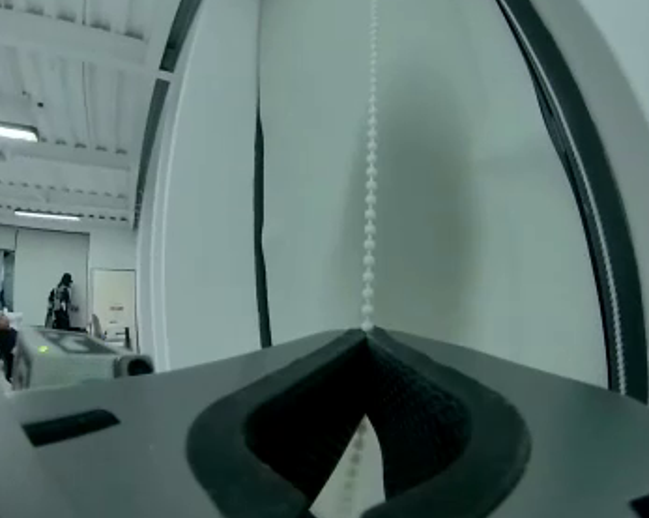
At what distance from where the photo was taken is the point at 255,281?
807 mm

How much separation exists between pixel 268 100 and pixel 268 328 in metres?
0.676

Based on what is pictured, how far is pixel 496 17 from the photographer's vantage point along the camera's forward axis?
0.251 m

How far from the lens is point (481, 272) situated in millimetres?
326

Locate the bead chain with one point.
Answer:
[371,90]

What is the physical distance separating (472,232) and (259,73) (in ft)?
3.009

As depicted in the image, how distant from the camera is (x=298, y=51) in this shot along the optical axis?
2.135ft

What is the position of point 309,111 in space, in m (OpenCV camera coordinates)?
(-0.043, -0.345, 0.612)

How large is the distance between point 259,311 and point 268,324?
44 mm

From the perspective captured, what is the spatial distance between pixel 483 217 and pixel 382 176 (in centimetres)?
18.7

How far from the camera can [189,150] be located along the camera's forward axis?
0.720m

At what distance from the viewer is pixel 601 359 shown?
21.7 cm

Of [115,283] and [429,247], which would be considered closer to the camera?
[429,247]

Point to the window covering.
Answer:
(468, 150)

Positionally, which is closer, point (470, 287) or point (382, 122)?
point (470, 287)

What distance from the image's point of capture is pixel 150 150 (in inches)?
104.64

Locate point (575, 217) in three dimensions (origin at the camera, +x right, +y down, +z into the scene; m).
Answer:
(0.262, -0.031, 0.229)

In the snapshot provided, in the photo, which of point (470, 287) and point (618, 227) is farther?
point (470, 287)

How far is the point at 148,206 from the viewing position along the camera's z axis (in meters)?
3.006
